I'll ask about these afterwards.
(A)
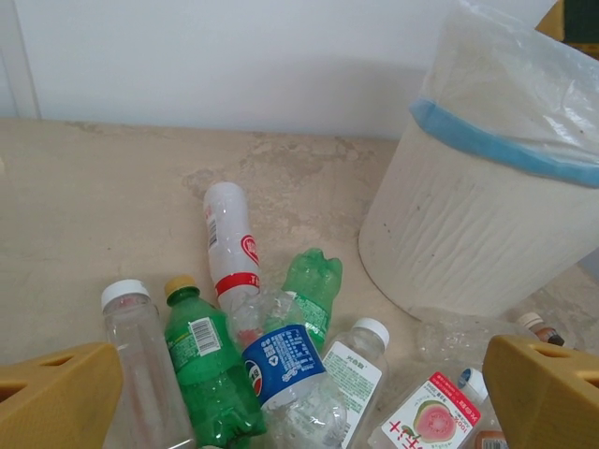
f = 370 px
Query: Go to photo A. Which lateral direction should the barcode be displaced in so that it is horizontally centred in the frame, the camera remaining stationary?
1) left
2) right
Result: 2
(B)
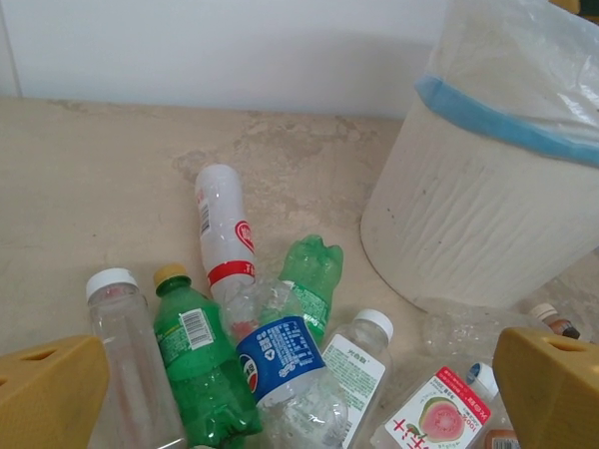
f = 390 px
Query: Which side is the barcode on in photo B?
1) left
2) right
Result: 1
